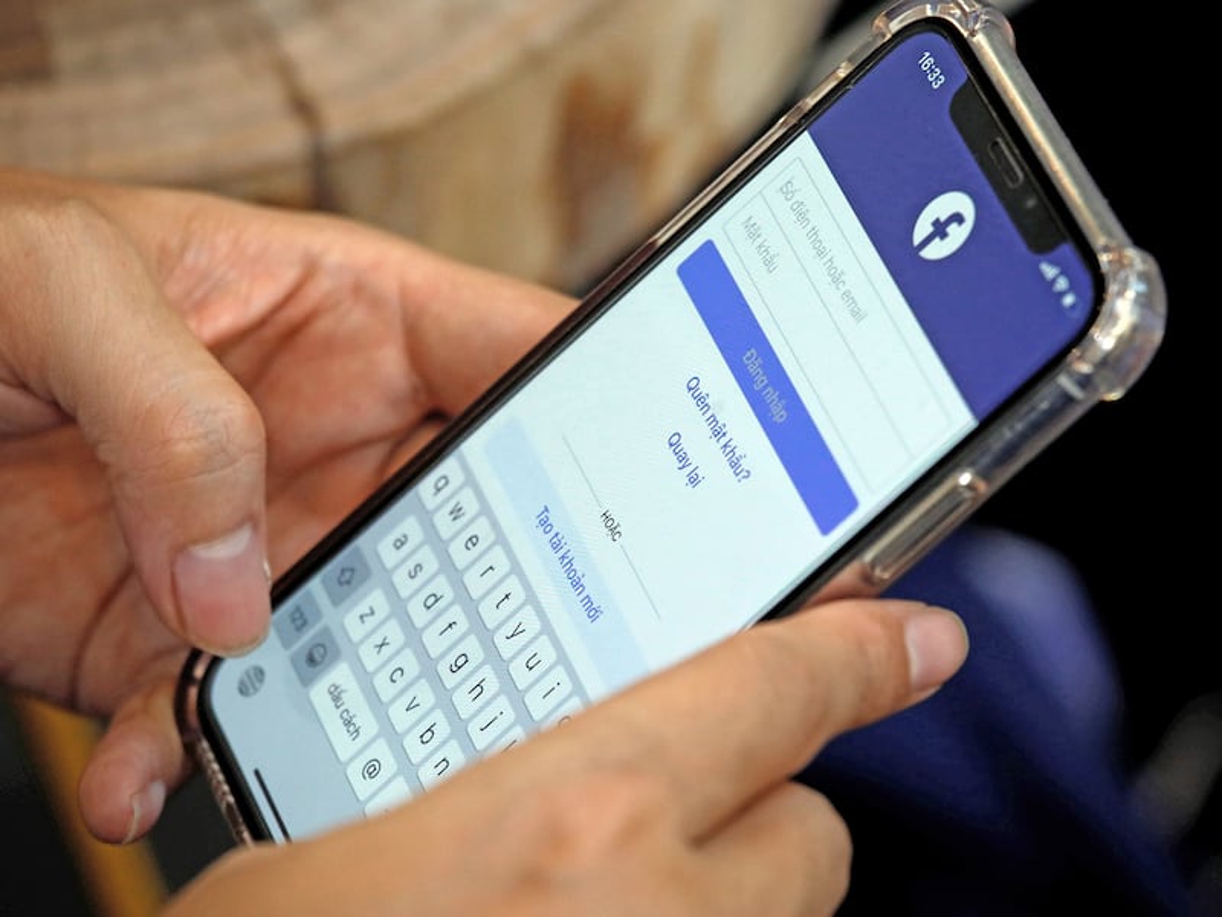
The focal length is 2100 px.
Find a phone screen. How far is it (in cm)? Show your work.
Position in the image: (672, 450)
Edge pixels: (245, 798), (1027, 162)
Span in pixels = sqrt((1027 - 245)**2 + (798 - 162)**2) = 1008 px
True span ~ 13.0 cm
Distance = focal length * true span / span in pixels = 2100 * 13.0 / 1008 = 27.1 cm
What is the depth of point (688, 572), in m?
0.27
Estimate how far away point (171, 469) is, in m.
0.27
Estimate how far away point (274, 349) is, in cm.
33.1
